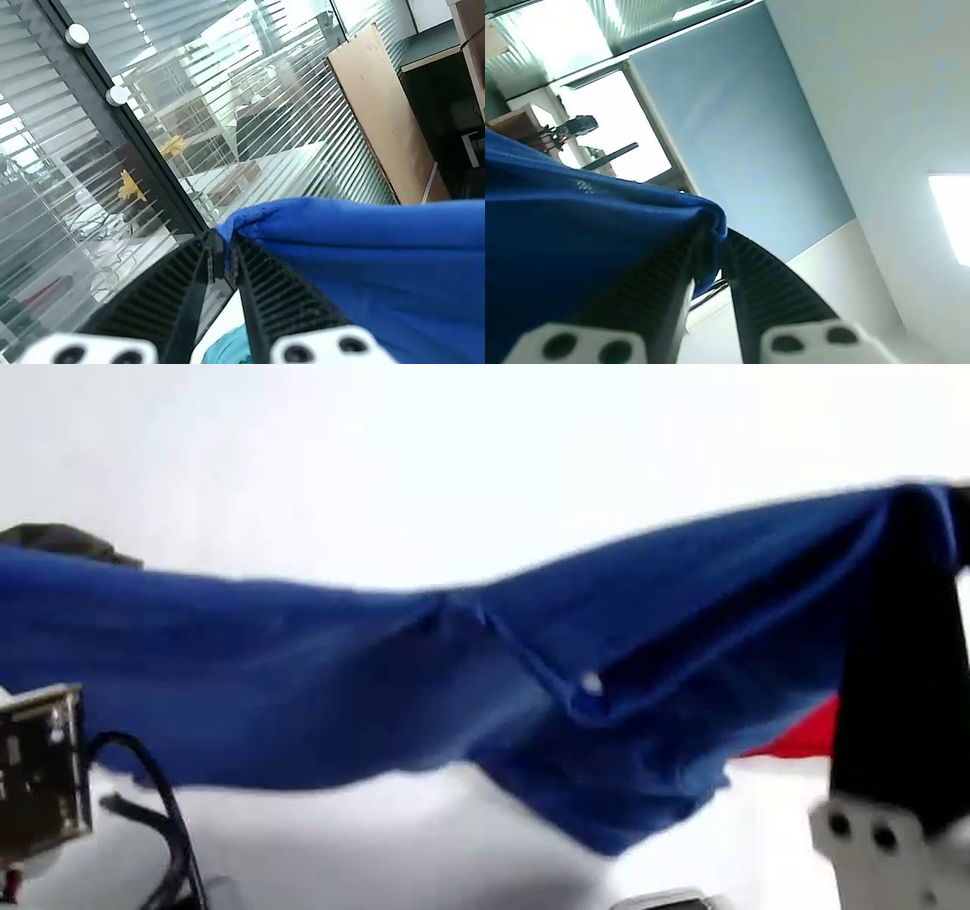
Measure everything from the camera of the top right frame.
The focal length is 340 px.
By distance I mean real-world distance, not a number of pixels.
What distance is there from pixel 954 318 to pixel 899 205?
79.5 cm

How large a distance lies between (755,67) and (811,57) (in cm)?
44.5

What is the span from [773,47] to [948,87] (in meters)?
1.376

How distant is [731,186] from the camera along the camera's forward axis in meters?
2.578

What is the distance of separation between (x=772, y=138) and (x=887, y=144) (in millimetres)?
859

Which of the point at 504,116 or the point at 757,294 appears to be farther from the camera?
the point at 504,116

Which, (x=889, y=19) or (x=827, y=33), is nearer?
(x=889, y=19)

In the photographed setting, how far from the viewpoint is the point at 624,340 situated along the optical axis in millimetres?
74

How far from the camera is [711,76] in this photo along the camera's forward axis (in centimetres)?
250.6

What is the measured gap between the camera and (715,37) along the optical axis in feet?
8.155

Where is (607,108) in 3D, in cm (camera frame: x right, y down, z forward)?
(-94.7, -55.1, 257.1)

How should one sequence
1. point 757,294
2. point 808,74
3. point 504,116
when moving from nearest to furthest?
point 757,294 → point 504,116 → point 808,74

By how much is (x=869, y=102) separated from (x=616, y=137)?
178.7cm

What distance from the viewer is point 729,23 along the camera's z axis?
2488 mm

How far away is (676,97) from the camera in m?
2.489

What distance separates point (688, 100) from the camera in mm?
2500

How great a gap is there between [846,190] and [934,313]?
1018mm

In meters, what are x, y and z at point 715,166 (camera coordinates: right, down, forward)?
(-0.146, -0.119, 2.553)

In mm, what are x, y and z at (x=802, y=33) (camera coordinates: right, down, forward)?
(446, -966, 2232)

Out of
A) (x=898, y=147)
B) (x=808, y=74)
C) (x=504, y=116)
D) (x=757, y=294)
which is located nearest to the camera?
(x=757, y=294)

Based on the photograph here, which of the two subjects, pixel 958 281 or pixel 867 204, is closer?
pixel 958 281

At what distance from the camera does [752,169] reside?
8.497ft

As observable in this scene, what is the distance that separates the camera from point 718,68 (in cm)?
250.8
